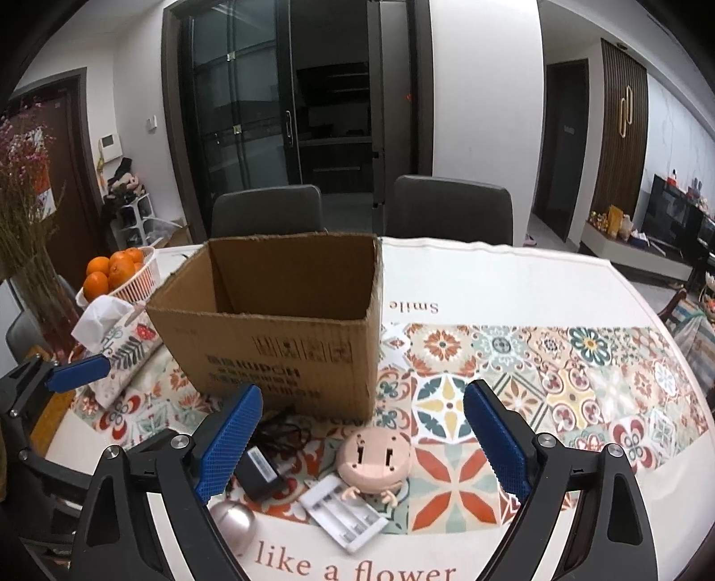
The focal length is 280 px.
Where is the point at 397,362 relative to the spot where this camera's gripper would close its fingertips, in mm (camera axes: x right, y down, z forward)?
(45, 34, 220)

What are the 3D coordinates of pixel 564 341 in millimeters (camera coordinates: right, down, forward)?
(324, 54, 351)

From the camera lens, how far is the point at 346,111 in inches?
106.29

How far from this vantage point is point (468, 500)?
20.3 cm

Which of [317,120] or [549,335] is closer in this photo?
[549,335]

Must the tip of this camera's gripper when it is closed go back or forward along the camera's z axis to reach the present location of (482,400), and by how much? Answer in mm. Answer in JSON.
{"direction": "back", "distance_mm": 36}

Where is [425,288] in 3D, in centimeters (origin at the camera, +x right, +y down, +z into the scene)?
(11.1, -3.3, 47.3)

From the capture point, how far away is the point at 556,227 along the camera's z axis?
8.226ft

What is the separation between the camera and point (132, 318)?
33.7 centimetres

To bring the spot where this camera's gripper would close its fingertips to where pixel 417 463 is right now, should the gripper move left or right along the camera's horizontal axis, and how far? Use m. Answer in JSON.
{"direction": "right", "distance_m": 0.055}

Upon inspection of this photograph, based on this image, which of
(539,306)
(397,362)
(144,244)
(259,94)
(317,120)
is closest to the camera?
(397,362)

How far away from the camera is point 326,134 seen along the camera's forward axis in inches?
113.53

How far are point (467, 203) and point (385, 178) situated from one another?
0.940m

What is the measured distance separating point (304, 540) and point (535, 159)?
165.9 cm

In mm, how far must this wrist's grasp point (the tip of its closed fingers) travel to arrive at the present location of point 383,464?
132

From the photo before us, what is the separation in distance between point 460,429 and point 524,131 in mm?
1458

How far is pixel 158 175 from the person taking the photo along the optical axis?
1.306m

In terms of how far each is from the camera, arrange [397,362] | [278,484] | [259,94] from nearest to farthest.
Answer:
[278,484]
[397,362]
[259,94]

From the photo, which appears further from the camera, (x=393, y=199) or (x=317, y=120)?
(x=317, y=120)

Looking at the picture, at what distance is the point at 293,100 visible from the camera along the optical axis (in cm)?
112.9

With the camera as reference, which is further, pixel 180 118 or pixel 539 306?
pixel 180 118

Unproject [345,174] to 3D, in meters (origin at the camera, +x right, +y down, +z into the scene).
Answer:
(-0.193, -1.605, 3.030)

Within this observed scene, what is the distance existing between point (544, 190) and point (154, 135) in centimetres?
398.2

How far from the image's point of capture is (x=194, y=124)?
1.195 meters

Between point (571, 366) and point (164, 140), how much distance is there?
2.108 metres

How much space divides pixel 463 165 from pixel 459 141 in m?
0.130

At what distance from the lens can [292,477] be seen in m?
0.234
